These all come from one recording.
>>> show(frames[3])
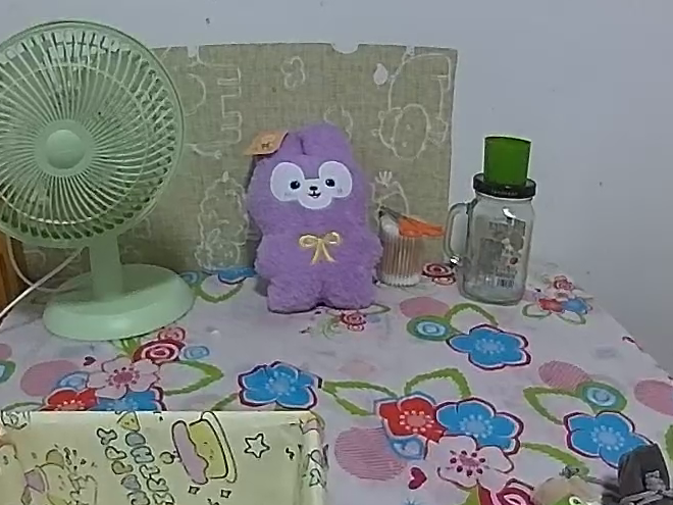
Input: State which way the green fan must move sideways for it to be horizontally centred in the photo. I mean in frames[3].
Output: right
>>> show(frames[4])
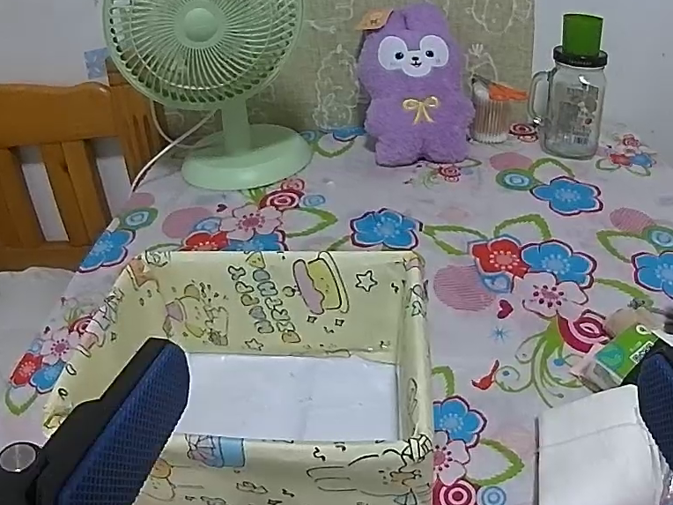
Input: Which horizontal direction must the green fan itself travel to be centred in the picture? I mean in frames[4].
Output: right
